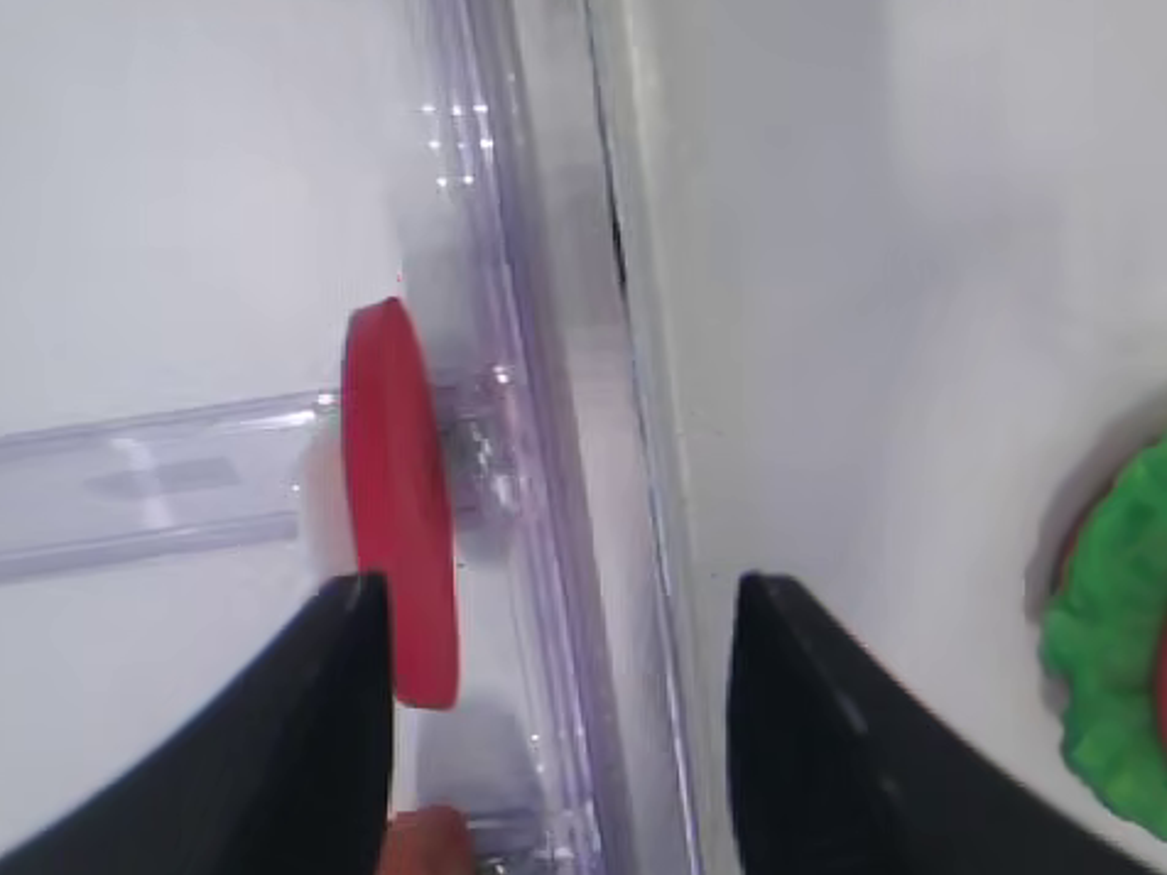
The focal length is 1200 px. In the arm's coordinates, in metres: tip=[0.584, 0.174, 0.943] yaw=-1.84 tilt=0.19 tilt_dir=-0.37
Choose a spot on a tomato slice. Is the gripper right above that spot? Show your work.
Tomato slice: at (395, 501)
Spot straight below the gripper: (542, 342)
Offset right in the image ≈ -0.026 m
Offset up in the image ≈ -0.013 m
Image right, in the arm's axes = (cos(yaw), sin(yaw)) = (cos(-1.84), sin(-1.84)) = (-0.266, -0.964)
Image up, in the arm's axes = (-sin(yaw), cos(yaw)) = (0.964, -0.266)
Move = offset right × image right + offset up × image up = -0.026 × (-0.266, -0.964) + (-0.013) × (0.964, -0.266) = (-0.006, 0.029) m
Goal = tip + move = (0.584, 0.174) + (-0.006, 0.029) = (0.578, 0.203) m
Distance to move = √((-0.006)² + 0.029²) = 0.030 m
Lined up (within 0.02 m)? 0.030 ≥ 0.02, so no
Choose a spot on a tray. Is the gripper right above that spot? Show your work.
Tray: at (876, 177)
Spot straight below the gripper: (542, 342)
Offset right in the image ≈ 0.075 m
Offset up in the image ≈ 0.037 m
Image right, in the arm's axes = (cos(yaw), sin(yaw)) = (cos(-1.84), sin(-1.84)) = (-0.266, -0.964)
Image up, in the arm's axes = (-sin(yaw), cos(yaw)) = (0.964, -0.266)
Move = offset right × image right + offset up × image up = 0.075 × (-0.266, -0.964) + 0.037 × (0.964, -0.266) = (0.016, -0.082) m
Goal = tip + move = (0.584, 0.174) + (0.016, -0.082) = (0.600, 0.092) m
Distance to move = √(0.016² + (-0.082)²) = 0.084 m
Lined up (within 0.02 m)? 0.084 ≥ 0.02, so no
